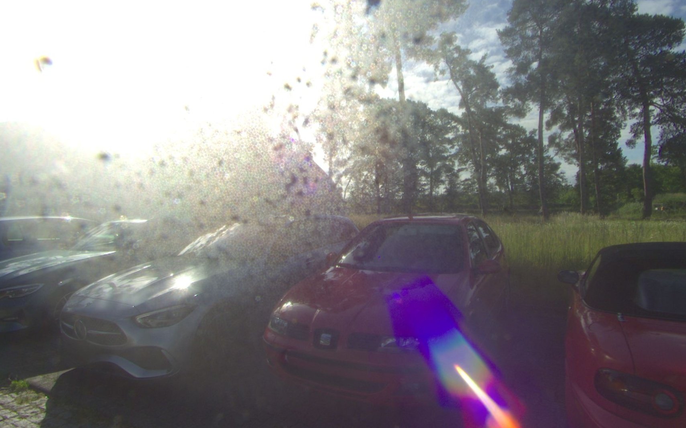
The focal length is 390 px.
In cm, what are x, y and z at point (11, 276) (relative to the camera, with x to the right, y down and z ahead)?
(-401, 73, 482)

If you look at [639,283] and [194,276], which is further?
[194,276]

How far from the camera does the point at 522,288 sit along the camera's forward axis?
5.99m

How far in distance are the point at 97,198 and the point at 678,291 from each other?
6353 cm

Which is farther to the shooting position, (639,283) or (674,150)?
(674,150)

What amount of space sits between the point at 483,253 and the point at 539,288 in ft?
7.04

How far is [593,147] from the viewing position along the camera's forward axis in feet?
145

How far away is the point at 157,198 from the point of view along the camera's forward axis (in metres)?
63.0

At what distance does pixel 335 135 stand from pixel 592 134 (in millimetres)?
35322

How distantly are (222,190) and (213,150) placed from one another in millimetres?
3172

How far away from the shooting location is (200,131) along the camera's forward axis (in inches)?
999

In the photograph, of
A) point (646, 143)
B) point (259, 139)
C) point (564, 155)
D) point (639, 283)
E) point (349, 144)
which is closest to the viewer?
point (639, 283)

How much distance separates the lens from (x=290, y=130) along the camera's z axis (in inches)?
506

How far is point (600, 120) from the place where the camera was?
4126cm

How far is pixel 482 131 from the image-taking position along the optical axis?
4893 cm

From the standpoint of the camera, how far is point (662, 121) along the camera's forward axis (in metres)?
38.0

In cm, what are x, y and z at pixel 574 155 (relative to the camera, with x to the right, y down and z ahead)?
(2894, -710, 4918)

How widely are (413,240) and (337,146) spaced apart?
9.46m

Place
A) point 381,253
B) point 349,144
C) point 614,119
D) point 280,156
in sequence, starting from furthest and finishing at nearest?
point 349,144 > point 614,119 > point 280,156 > point 381,253

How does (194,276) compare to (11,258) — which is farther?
(11,258)

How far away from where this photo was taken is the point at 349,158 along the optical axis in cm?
5881

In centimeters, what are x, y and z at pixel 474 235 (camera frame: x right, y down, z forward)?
(148, 24, 444)

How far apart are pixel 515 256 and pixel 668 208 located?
61.1m
